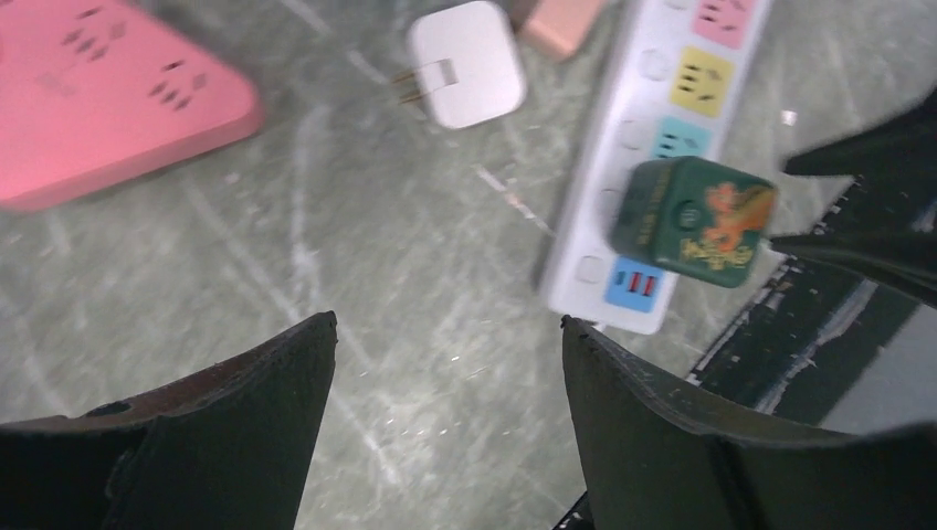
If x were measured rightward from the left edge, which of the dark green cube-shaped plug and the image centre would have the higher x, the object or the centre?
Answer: The object.
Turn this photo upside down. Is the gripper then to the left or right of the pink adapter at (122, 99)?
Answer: Left.
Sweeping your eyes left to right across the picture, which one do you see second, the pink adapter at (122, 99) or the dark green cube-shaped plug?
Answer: The dark green cube-shaped plug.
